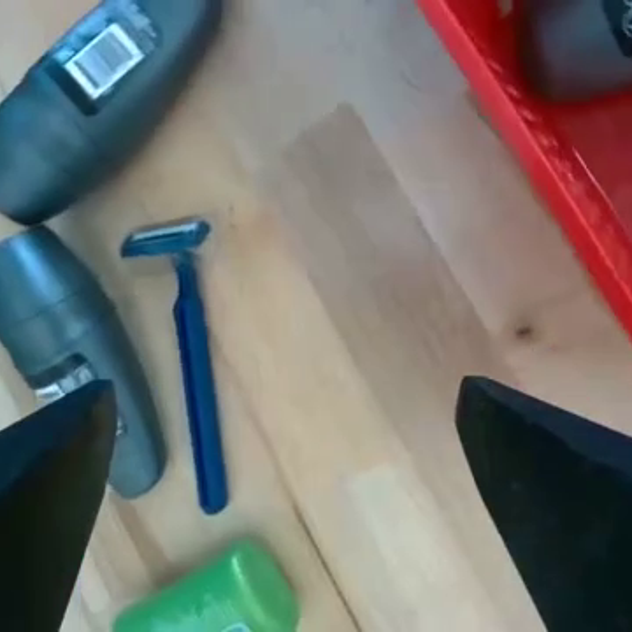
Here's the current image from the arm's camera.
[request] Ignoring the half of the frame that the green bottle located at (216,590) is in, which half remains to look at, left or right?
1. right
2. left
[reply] 1
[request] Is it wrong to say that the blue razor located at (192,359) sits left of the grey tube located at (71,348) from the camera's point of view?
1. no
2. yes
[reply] 2
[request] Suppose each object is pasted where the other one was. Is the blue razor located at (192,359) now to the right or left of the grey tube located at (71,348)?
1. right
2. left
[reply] 2
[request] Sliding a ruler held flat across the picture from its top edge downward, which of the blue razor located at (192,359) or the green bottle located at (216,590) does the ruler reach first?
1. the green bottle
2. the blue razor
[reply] 2
